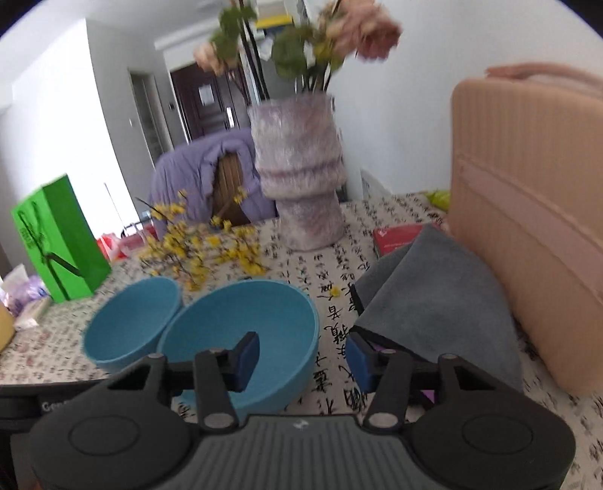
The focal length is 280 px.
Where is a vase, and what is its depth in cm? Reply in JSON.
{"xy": [300, 167], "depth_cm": 36.1}
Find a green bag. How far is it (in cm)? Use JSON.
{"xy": [66, 256], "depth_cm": 43.4}
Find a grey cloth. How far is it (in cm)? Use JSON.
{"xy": [430, 296], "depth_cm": 22.9}
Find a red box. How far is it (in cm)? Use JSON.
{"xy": [386, 239], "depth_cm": 36.5}
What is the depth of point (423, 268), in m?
0.26
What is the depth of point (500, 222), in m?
0.23
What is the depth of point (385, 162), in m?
0.99
